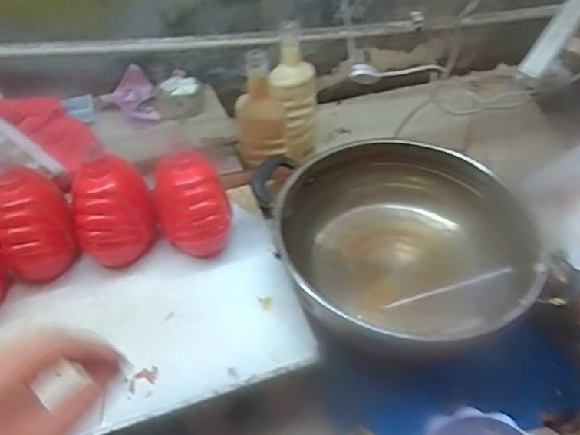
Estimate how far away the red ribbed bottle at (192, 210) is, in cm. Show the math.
Edge pixels: (175, 152), (208, 257)
Real size ≈ 14.1 cm
Apparent size = sqrt((208 - 175)^2 + (257 - 152)^2) = 110 px
Focal length ≈ 540 px
Distance = focal length * real size / apparent size = 540 * 14.1 / 110 = 69.2 cm
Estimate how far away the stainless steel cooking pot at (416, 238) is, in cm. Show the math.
Edge pixels: (275, 249), (548, 249)
Real size ≈ 37.1 cm
Apparent size = 548 - 275 = 273 px
Distance = focal length * real size / apparent size = 540 * 37.1 / 273 = 73.4 cm
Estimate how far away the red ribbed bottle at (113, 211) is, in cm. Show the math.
Edge pixels: (112, 154), (112, 268)
Real size ≈ 14.5 cm
Apparent size = 268 - 154 = 114 px
Distance = focal length * real size / apparent size = 540 * 14.5 / 114 = 68.7 cm
